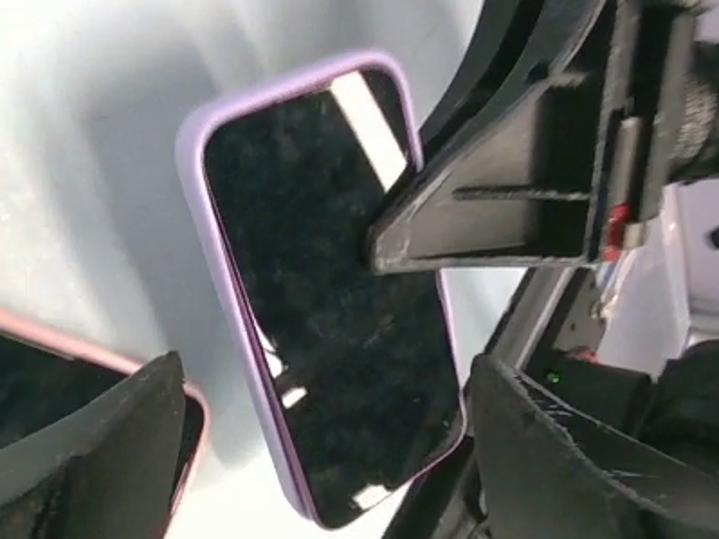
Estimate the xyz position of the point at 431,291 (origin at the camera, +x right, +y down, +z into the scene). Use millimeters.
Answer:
(24, 8, 241)

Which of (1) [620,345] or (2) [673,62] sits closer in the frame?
(2) [673,62]

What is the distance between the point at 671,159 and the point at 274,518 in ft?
0.687

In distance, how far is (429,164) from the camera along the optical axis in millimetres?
226

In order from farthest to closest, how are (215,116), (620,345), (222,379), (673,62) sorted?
1. (620,345)
2. (222,379)
3. (673,62)
4. (215,116)

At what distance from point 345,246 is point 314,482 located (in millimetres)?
78

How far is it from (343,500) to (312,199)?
0.339 feet

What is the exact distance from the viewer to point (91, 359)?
0.663 feet

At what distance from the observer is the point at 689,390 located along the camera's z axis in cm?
40.0

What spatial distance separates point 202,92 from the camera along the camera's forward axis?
240 millimetres

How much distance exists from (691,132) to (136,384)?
22.1 centimetres

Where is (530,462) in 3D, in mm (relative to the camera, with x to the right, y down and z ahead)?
(25, 28, 104)

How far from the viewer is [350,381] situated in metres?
0.227

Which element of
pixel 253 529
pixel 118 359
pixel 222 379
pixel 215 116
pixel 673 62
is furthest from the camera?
pixel 253 529

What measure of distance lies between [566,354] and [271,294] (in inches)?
12.83

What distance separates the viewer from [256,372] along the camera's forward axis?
20.7cm

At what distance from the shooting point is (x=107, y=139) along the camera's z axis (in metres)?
0.213

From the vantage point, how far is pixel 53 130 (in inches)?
7.85

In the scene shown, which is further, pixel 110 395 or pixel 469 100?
pixel 469 100

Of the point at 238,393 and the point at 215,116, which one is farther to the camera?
the point at 238,393

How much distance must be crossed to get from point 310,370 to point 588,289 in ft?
1.155

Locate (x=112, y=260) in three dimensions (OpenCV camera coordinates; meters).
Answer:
(-0.078, -0.003, 0.219)

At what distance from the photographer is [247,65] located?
254 mm
